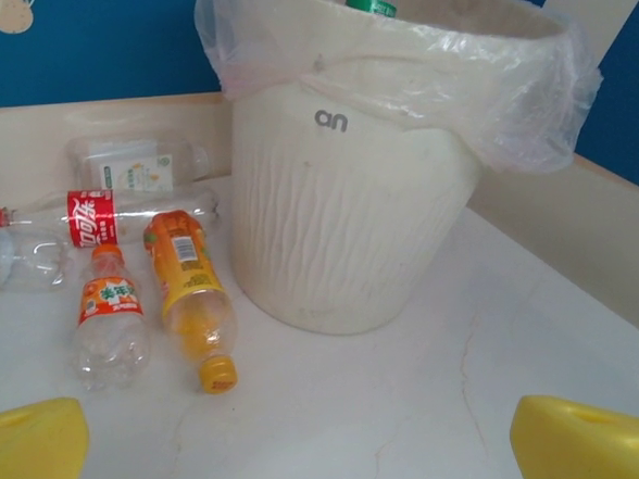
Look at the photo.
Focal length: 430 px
(1) Trimming a strip off just one side edge, which side, left or right, would you crop to cut out the bottle at 198,314 but keep the red label at 89,209?
1. left 2. right
Solution: 2.
(2) Which way must the camera pan, right or left, for the bottle at 198,314 to leave the frame without ever passing the middle?
1. right 2. left
Solution: 1.
